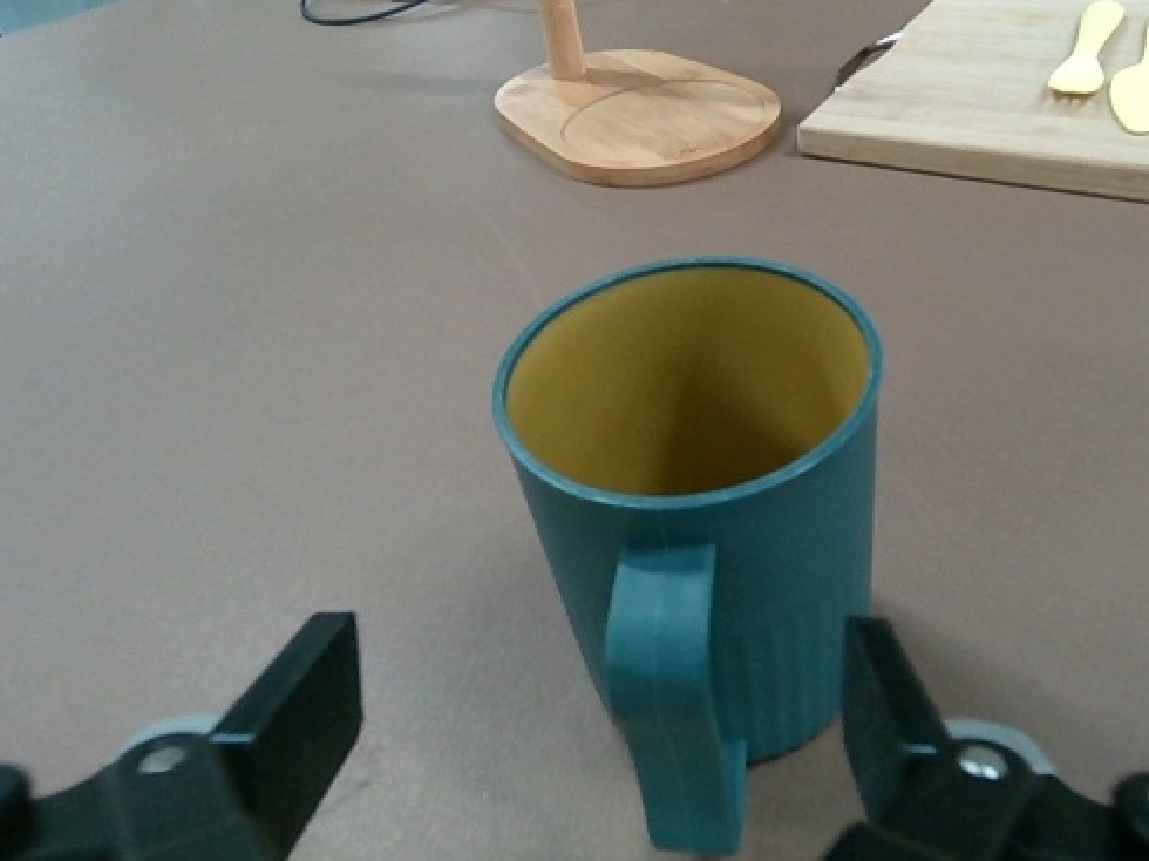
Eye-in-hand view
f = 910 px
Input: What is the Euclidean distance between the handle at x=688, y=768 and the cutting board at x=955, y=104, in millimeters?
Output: ~397 mm.
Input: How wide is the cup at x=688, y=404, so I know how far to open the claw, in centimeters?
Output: ~7.3 cm.
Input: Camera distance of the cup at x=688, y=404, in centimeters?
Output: ~25.2 cm.
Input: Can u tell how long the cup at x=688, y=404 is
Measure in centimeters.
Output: ~12.1 cm.
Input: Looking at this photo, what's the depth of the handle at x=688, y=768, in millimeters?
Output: ~169 mm.
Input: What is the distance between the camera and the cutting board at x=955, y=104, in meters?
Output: ~0.476 m.
